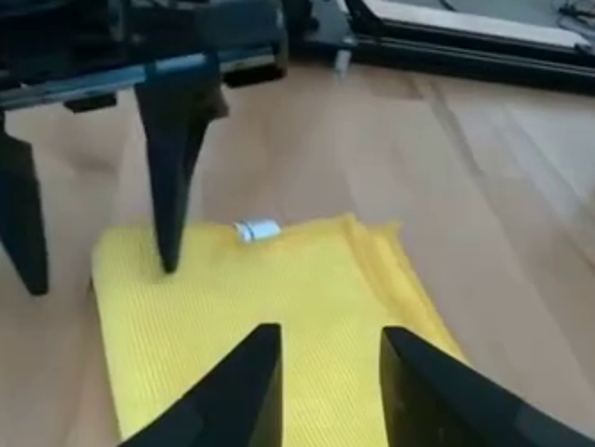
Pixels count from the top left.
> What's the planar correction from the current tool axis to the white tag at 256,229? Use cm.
The alignment correction needed for the white tag at 256,229 in gripper coordinates is 2.0 centimeters to the left and 3.3 centimeters down.
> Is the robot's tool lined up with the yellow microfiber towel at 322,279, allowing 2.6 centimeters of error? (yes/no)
no
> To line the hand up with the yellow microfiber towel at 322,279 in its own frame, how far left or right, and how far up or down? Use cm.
Go 1.3 centimeters to the right and 5.3 centimeters down.
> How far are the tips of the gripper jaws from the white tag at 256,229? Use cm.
The white tag at 256,229 is 19.2 centimeters away.
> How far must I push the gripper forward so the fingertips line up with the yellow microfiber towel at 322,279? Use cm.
Something like 16.9 centimeters.
